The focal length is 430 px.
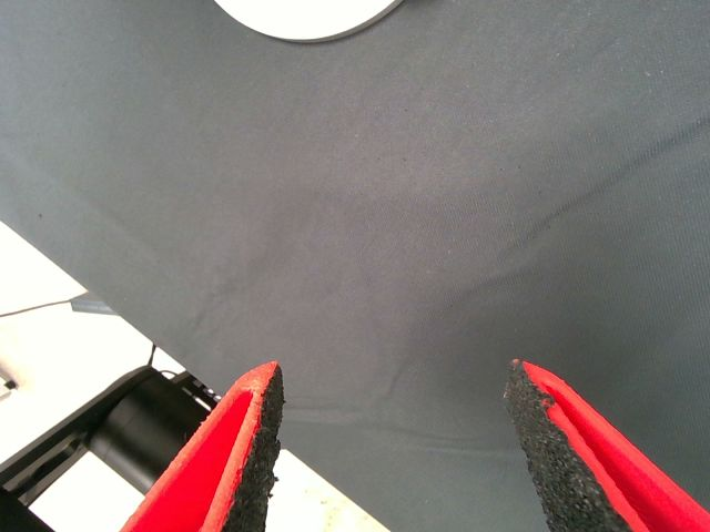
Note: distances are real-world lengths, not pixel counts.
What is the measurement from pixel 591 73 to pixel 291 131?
0.134 metres

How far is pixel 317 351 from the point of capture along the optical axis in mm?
246

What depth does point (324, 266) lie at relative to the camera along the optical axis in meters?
0.229

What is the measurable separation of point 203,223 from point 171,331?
0.260 ft

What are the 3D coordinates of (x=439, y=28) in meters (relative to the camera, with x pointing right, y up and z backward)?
(0.035, 0.104, -0.179)

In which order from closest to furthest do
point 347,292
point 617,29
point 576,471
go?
point 576,471 < point 617,29 < point 347,292

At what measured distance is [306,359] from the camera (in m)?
0.250

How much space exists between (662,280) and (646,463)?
0.147 metres

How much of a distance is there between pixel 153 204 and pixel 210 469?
21.8 centimetres

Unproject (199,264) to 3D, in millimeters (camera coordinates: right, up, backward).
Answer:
(-93, 6, -252)

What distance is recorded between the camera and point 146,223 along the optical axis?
25.4cm

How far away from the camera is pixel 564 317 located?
0.199 meters

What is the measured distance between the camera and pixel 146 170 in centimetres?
24.4

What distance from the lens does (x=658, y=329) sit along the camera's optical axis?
0.188 m

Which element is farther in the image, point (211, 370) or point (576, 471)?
point (211, 370)

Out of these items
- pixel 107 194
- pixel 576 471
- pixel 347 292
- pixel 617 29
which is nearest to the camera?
pixel 576 471

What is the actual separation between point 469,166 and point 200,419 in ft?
1.588

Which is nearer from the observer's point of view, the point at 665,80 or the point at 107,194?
the point at 665,80

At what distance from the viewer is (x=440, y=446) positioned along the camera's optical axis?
24.0 cm

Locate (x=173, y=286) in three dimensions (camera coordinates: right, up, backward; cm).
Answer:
(-11.3, -0.8, -26.2)

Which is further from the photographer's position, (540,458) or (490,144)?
(490,144)

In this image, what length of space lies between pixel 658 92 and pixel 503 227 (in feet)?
0.253

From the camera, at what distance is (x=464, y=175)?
0.637 feet
